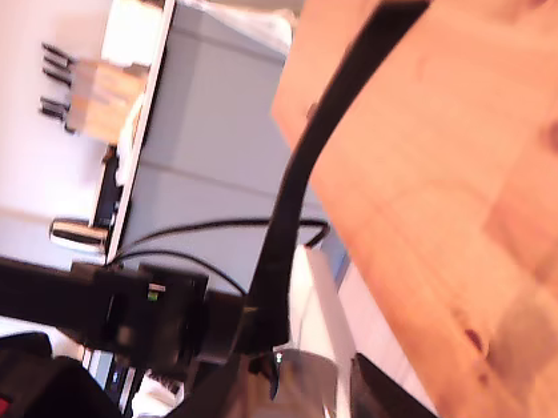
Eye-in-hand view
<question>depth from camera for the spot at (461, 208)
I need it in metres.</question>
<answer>0.322 m</answer>
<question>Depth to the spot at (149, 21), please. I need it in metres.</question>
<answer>2.252 m</answer>
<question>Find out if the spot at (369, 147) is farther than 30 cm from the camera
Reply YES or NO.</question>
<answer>YES</answer>
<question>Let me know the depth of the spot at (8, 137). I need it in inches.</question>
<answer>92.2 in</answer>
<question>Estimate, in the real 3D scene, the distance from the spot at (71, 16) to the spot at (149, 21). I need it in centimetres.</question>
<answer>28.9 cm</answer>
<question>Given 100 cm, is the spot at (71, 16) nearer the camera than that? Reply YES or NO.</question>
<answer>NO</answer>
